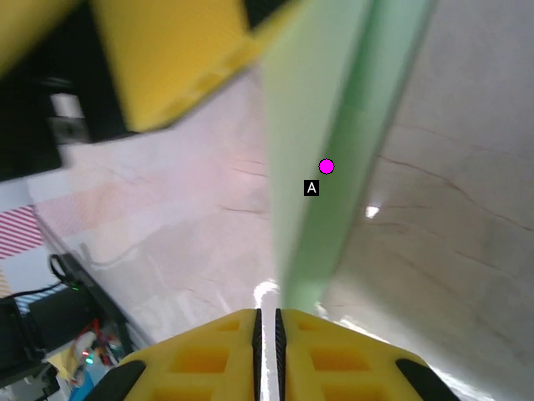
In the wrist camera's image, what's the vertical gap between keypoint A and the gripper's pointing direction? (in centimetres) up by 4.0
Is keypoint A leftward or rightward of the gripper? right
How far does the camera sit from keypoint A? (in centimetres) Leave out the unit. 9.4
